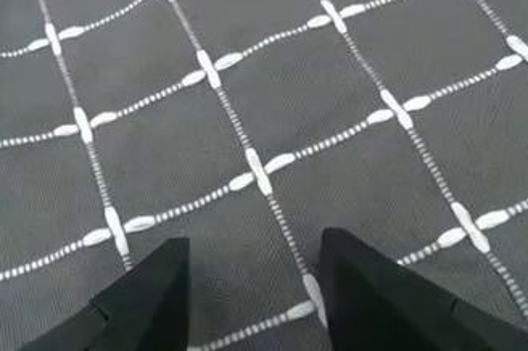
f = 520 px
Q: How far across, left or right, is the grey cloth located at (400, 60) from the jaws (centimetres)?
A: That's 4 centimeters to the right.
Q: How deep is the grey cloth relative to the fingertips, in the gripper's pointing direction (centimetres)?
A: 4 centimeters forward.
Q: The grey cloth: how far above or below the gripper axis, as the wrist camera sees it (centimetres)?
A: 4 centimeters up.
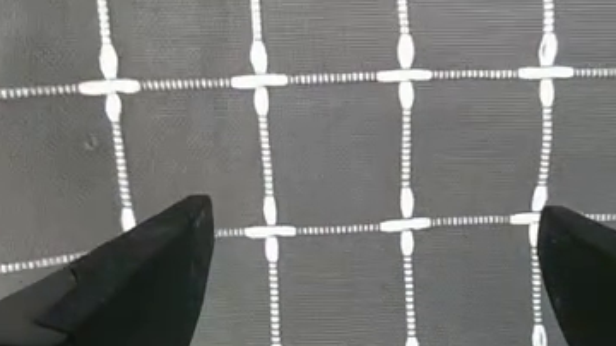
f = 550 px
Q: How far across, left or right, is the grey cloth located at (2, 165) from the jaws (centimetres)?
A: That's 8 centimeters to the left.
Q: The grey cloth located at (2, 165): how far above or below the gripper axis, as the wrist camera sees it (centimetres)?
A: 1 centimeter up.
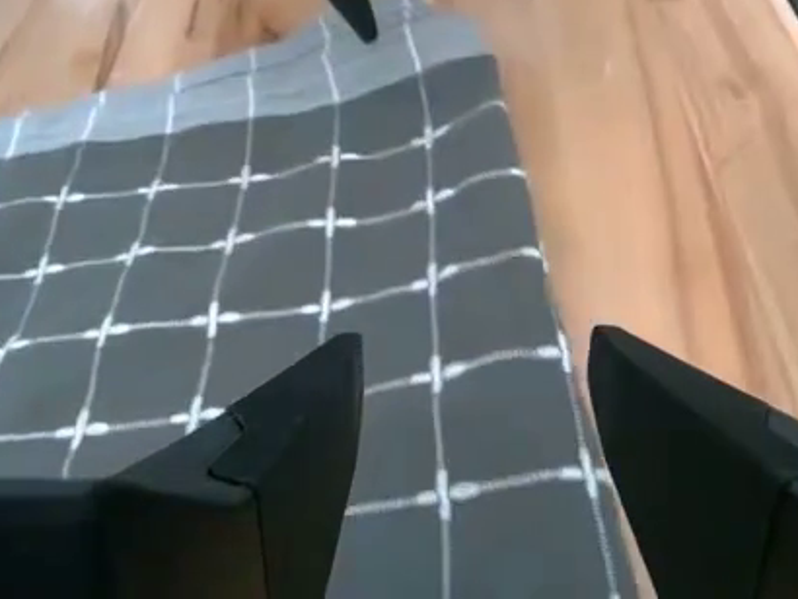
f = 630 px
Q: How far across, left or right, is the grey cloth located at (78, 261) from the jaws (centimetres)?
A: That's 14 centimeters to the left.
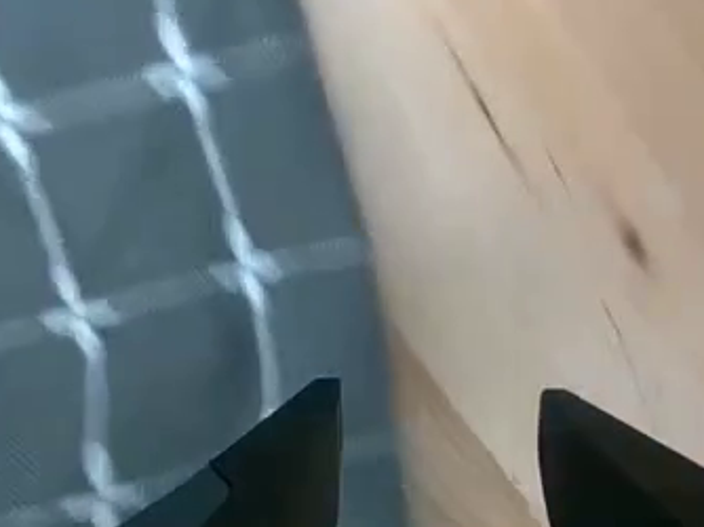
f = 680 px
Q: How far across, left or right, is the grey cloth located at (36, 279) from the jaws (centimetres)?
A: That's 6 centimeters to the left.
